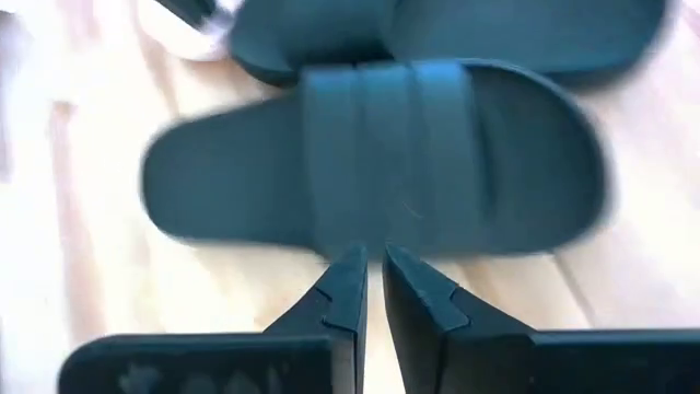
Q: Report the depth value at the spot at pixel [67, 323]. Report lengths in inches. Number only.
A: 9
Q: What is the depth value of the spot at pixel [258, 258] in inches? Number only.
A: 8
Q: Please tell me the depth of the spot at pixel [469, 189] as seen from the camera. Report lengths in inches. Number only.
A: 6
